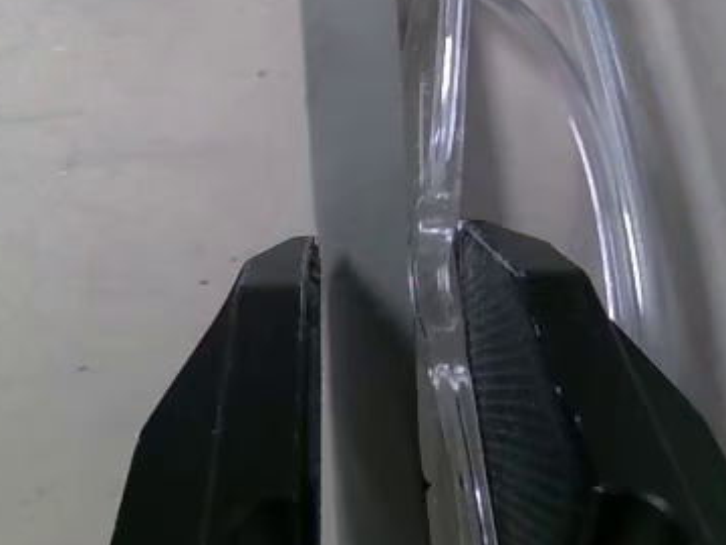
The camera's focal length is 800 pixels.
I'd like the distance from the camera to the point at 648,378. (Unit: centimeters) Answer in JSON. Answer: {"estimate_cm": 6.9}
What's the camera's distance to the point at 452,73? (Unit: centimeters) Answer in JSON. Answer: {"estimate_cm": 11.3}
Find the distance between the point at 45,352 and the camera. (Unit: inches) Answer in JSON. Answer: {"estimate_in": 5.2}
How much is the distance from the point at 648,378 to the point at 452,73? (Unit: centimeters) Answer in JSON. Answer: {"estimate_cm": 5.9}
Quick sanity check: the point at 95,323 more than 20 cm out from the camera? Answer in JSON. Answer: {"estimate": false}
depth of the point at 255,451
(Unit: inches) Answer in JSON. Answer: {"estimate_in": 2.5}
